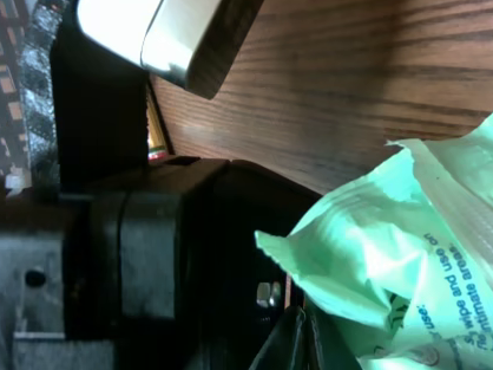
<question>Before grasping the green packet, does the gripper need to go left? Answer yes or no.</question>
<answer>no</answer>
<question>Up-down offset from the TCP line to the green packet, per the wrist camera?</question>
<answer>up by 3 centimetres</answer>
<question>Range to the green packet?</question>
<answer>7 centimetres</answer>
